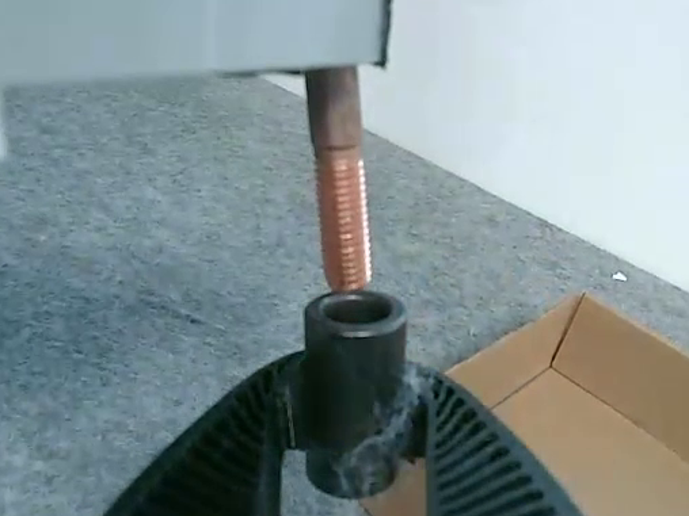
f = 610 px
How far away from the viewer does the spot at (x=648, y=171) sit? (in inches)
17.0 inches

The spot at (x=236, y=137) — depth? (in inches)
21.7 inches

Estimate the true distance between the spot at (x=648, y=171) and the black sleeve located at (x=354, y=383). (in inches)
15.9 inches

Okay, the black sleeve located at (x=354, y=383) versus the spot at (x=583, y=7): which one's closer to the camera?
the black sleeve located at (x=354, y=383)

